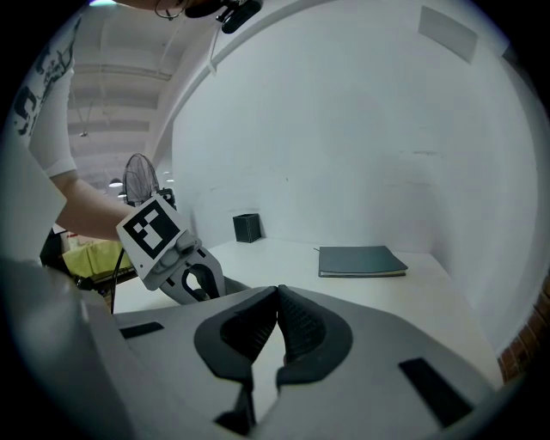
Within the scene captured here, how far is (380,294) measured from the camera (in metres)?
0.20

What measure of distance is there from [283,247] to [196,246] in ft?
1.22

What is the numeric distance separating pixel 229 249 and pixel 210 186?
559mm

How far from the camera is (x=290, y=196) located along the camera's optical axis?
1.752ft

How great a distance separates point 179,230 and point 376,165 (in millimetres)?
526

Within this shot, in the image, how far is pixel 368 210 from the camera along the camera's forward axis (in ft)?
1.24

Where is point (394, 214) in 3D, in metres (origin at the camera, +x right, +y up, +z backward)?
(0.379, 0.013, -0.332)

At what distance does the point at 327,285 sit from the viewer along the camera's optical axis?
0.26 metres

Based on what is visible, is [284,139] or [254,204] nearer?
[284,139]

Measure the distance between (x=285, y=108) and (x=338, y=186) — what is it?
401mm

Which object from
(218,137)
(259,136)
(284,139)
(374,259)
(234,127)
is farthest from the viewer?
(218,137)

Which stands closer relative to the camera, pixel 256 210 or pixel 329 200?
pixel 329 200

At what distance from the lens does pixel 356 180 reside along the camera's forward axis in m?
0.38

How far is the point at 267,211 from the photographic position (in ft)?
2.02

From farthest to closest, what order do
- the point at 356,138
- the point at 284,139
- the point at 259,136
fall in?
1. the point at 259,136
2. the point at 284,139
3. the point at 356,138

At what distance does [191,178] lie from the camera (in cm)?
104.6

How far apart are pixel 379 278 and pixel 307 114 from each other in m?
0.59

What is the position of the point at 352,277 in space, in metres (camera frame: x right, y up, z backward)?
(0.184, -0.141, -0.269)

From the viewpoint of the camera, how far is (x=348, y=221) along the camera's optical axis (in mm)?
421

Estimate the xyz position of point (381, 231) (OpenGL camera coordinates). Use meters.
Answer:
(0.351, -0.044, -0.363)

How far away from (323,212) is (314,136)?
29.1 cm

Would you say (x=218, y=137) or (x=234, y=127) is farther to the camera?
(x=218, y=137)

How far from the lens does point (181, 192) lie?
124.7 cm
